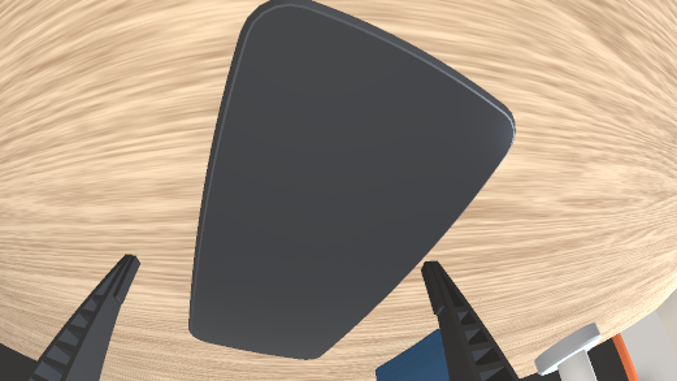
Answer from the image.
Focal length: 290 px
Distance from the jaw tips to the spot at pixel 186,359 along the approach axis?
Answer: 0.6 cm
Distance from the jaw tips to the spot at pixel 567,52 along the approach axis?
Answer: 0.6 cm
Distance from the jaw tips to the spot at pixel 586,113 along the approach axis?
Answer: 0.6 cm
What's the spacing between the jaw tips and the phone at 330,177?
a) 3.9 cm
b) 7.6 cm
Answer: a
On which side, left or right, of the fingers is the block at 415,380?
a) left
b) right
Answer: b
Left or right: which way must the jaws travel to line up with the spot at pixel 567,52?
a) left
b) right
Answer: b
